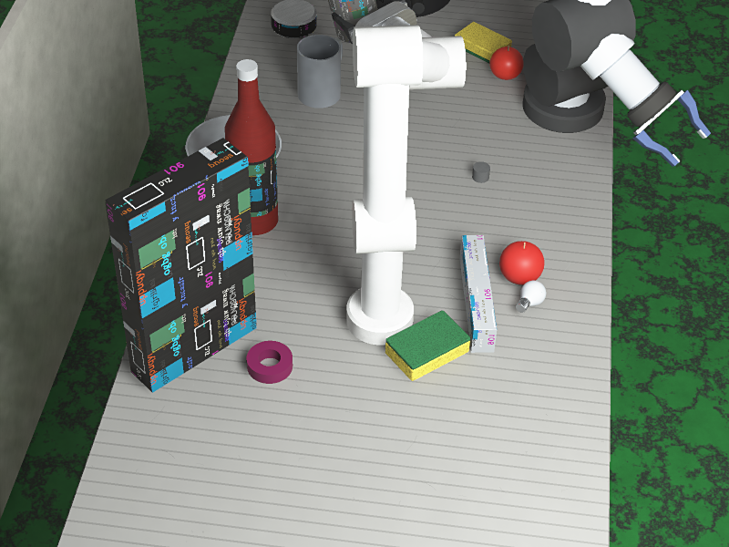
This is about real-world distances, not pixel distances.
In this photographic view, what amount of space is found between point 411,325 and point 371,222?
0.22 metres

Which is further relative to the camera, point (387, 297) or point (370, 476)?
point (387, 297)

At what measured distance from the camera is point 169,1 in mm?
3786

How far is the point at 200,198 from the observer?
5.830 feet

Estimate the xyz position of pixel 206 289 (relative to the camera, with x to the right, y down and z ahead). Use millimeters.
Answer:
(-217, 22, 1893)

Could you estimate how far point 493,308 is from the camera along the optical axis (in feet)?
6.56

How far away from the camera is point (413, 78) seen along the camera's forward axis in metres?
1.73

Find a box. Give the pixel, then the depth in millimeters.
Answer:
(477, 294), 2019 millimeters

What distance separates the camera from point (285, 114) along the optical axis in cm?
239.0

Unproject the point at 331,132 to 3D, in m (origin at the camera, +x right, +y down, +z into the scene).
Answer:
(-0.057, -0.241, 2.357)

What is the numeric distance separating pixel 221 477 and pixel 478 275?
49.6 cm

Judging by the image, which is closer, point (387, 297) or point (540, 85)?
point (387, 297)

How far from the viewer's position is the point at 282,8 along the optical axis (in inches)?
100.63

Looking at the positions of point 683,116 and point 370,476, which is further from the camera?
point 683,116

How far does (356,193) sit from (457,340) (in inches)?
14.95

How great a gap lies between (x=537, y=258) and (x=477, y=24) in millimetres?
653

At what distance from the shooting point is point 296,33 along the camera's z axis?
2.54 metres

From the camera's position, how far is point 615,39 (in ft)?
6.79
